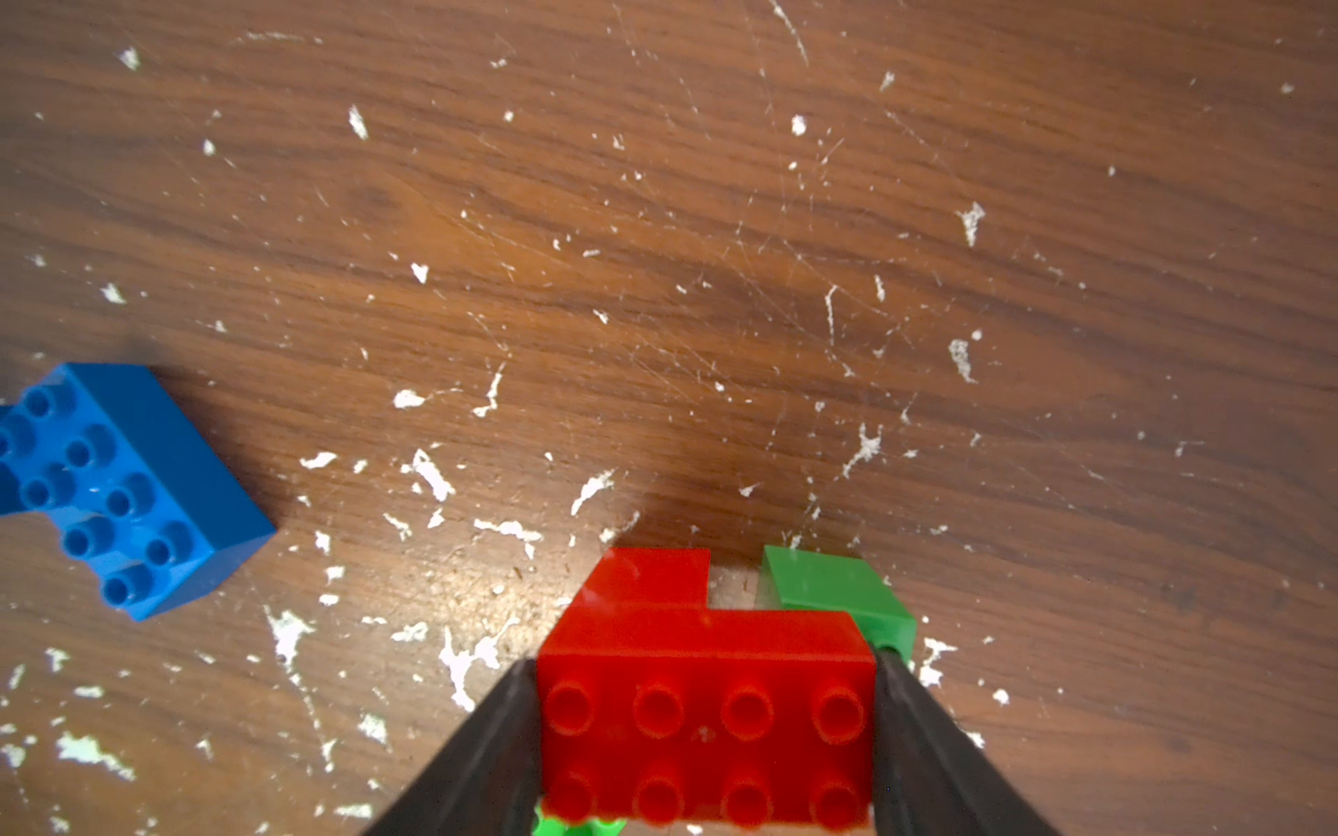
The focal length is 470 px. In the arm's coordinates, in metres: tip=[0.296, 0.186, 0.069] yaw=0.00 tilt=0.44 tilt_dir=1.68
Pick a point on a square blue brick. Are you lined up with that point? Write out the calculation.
Square blue brick: pixel (132, 460)
Where the gripper would land: (692, 688)
Error right in the image ≈ -0.159 m
Error up in the image ≈ 0.038 m
Image right, in the arm's axes = (cos(yaw), sin(yaw)) = (cos(0.00), sin(0.00)) = (1.000, 0.000)
Image up, in the arm's axes = (-sin(yaw), cos(yaw)) = (0.000, 1.000)
Move = error right × image right + error up × image up = -0.159 × (1.000, 0.000) + 0.038 × (0.000, 1.000) = (-0.159, 0.038) m
Goal = tip + move = (0.296, 0.186) + (-0.159, 0.038) = (0.137, 0.224) m
Distance to move = √((-0.159)² + 0.038²) = 0.163 m
Lined up (within 0.02 m)? 0.163 ≥ 0.02, so no
